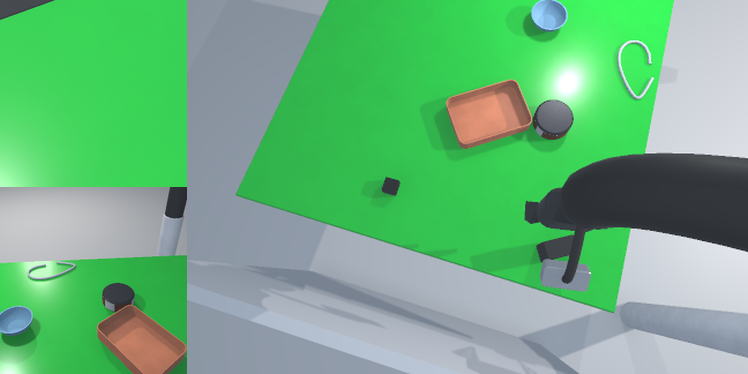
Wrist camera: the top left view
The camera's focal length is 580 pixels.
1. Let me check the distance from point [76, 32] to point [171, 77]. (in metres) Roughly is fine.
0.04
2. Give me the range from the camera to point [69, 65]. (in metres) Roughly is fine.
0.24
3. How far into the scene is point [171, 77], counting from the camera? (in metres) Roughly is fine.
0.24
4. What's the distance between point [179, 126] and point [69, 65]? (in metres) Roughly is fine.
0.06
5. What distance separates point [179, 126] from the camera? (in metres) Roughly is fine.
0.25
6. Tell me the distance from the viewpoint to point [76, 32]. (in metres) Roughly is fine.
0.23
